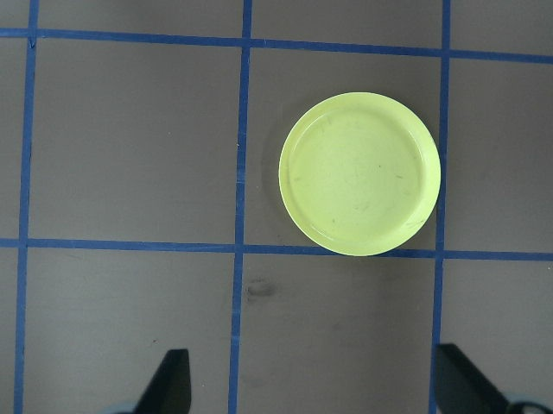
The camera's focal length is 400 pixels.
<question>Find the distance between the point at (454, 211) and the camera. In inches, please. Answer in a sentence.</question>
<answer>From the viewpoint of this photo, the point at (454, 211) is 18.6 in away.</answer>
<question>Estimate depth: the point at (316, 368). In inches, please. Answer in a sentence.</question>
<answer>Seen from the camera, the point at (316, 368) lies at a depth of 18.4 in.</answer>
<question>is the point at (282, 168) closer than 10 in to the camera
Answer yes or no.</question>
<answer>No.</answer>
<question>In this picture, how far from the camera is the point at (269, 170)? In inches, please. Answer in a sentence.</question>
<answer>The point at (269, 170) sits 18.2 in from the camera.</answer>
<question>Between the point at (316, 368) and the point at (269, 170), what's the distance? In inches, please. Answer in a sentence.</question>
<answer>The point at (269, 170) lies at a distance from the point at (316, 368) of about 9.4 in.</answer>
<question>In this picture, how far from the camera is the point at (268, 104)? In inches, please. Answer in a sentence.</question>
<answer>From where the picture was taken, the point at (268, 104) is about 18.1 in away.</answer>
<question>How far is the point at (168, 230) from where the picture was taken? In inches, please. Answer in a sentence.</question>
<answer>The point at (168, 230) has a depth from the camera of 18.0 in.</answer>
